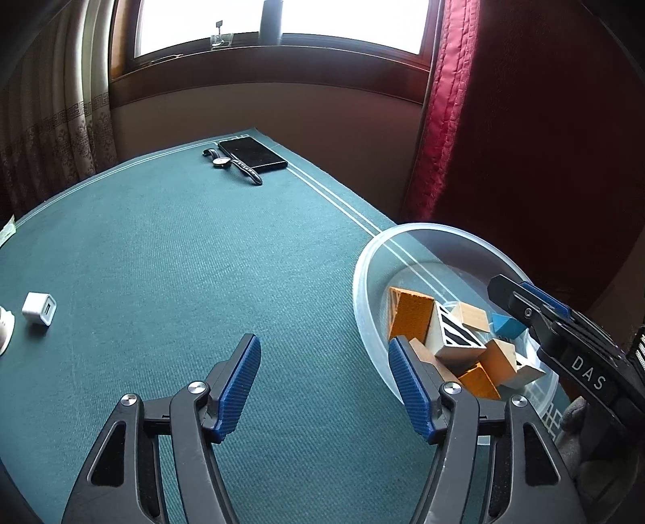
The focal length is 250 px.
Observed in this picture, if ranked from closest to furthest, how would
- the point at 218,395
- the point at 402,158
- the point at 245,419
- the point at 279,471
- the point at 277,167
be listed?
the point at 218,395, the point at 279,471, the point at 245,419, the point at 277,167, the point at 402,158

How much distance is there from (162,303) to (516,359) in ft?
0.981

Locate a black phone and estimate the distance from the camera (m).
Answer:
(252, 153), 0.383 m

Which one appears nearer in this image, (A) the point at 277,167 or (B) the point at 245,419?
(B) the point at 245,419

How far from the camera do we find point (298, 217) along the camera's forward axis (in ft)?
0.925

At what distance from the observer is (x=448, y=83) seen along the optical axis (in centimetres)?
36.7

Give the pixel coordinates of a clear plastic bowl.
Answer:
(365,266)

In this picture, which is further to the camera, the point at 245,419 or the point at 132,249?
the point at 132,249

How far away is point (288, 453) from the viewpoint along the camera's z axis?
0.399 ft

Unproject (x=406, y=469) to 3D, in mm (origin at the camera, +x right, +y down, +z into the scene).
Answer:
(55, 128, 117)

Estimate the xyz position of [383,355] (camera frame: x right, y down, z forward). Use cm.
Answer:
(3.6, 4.9, 14.1)

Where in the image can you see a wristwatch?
(221, 163)

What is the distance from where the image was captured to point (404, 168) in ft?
2.290

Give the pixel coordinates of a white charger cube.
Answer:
(38,308)

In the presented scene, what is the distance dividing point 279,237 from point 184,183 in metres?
0.197

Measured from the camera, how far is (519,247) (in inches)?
20.12

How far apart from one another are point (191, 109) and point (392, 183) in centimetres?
67.2

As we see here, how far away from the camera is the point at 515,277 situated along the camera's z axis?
0.739 feet

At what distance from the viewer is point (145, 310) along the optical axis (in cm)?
17.1

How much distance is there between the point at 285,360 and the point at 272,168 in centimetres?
30.5

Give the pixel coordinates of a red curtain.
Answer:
[444, 101]

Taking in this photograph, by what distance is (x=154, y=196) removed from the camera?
28.3cm
